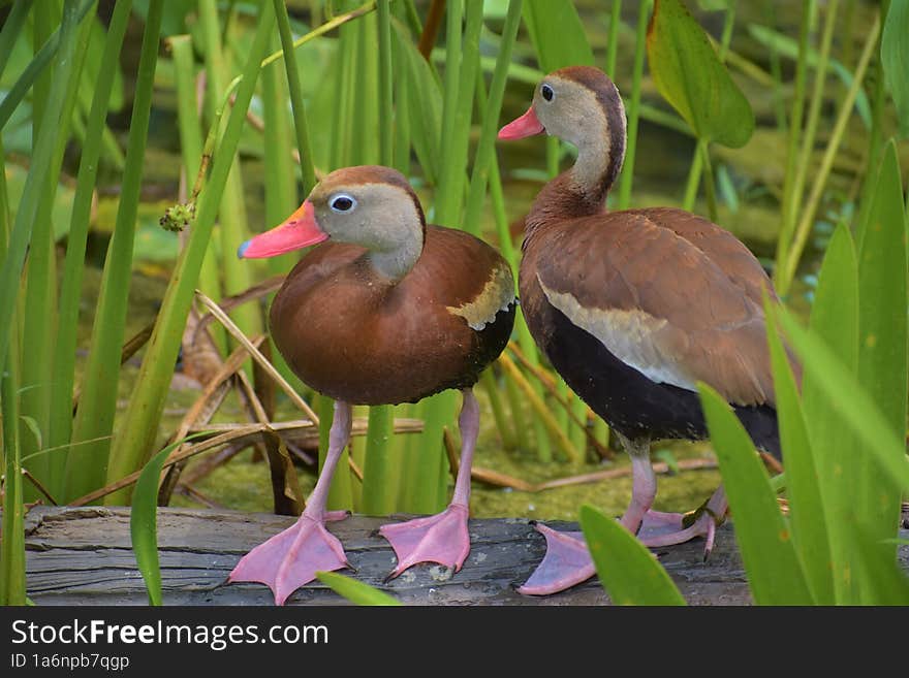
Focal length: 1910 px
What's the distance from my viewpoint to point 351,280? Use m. 1.41 meters.
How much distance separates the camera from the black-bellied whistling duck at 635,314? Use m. 1.33 meters.
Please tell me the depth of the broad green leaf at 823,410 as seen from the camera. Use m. 1.12 meters.
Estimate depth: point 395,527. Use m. 1.46 meters.
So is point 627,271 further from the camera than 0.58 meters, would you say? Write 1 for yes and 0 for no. 1
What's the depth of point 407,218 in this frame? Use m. 1.39 meters.
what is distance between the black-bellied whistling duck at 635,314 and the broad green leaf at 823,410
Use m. 0.24 meters.
